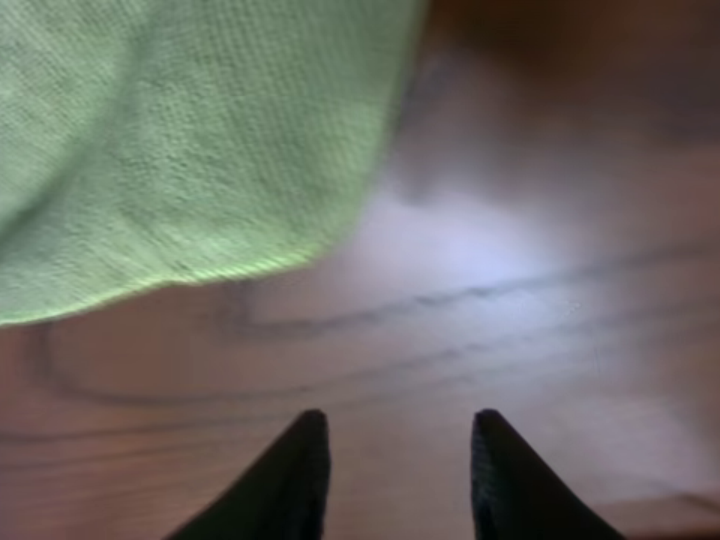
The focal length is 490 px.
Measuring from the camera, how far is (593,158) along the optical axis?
0.347 ft

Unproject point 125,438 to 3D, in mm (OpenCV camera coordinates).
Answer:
(-98, 71, 212)

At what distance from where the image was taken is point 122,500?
0.24m

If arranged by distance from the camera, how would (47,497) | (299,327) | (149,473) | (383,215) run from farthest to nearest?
(47,497)
(149,473)
(299,327)
(383,215)

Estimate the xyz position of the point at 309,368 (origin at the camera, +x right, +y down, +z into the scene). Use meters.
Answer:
(-0.016, 0.033, 0.164)

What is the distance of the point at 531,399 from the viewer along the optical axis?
0.15 meters

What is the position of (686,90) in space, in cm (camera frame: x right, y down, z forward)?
(6.7, -3.7, 9.4)

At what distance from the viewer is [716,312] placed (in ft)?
0.39

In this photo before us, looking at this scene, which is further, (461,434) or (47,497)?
(47,497)

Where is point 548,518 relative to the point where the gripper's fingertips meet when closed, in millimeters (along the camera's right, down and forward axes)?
(15, -6, -40)

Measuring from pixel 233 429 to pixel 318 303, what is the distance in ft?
0.25

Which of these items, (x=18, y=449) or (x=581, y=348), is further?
(x=18, y=449)

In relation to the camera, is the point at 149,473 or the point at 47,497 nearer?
the point at 149,473

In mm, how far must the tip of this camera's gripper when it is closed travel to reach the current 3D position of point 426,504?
115

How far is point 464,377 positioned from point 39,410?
0.18m

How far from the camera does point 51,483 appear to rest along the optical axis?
0.25m

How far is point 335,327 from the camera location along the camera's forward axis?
0.496 feet

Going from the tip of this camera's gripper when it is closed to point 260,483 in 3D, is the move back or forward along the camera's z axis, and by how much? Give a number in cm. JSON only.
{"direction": "back", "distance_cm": 2.9}

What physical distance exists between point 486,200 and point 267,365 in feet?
0.31

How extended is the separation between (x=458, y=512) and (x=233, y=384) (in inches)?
3.97

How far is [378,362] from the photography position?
0.509 feet

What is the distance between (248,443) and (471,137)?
0.15m

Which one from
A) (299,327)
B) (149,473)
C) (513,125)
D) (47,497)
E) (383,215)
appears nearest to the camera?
(513,125)

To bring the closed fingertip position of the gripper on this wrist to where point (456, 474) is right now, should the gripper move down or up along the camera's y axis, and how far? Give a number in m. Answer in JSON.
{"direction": "down", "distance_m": 0.041}

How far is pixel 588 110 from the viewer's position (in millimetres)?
101

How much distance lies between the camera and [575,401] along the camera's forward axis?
14.5 cm

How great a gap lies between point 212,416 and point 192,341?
38 mm
